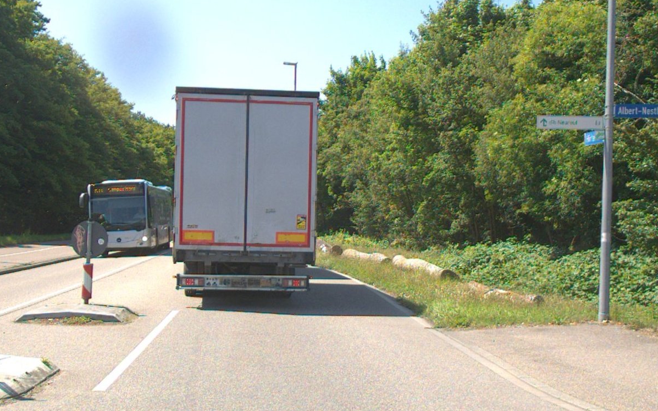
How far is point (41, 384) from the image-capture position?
8.14 metres

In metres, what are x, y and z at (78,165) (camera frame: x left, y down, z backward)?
(17.91, -2.72, -62.95)

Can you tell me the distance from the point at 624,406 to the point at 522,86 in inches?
731

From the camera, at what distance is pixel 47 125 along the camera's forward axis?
181 feet

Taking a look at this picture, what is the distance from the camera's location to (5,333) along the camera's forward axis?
11.9m

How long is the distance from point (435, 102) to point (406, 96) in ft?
5.14

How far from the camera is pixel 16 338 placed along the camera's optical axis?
11.4m

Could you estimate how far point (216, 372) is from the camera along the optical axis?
9109 millimetres

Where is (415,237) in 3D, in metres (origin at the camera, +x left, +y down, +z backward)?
(-4.27, 1.49, -44.01)

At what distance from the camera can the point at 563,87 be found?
24.5 meters

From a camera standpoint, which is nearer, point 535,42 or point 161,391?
point 161,391

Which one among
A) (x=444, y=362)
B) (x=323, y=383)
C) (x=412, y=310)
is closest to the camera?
(x=323, y=383)

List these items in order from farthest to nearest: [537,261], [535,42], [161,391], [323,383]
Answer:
1. [535,42]
2. [537,261]
3. [323,383]
4. [161,391]

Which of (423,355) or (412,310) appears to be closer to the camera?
(423,355)

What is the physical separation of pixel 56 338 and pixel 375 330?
4562 millimetres

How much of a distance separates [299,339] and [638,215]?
8.87 meters

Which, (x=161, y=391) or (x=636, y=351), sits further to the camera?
(x=636, y=351)

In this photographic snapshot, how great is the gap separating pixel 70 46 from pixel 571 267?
197 ft

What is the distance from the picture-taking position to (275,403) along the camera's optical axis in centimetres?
768

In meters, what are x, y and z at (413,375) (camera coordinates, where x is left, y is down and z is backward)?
(-0.89, 1.70, -9.31)

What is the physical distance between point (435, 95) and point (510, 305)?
21.7 m

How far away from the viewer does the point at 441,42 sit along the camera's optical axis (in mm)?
37415

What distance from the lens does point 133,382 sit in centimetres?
845
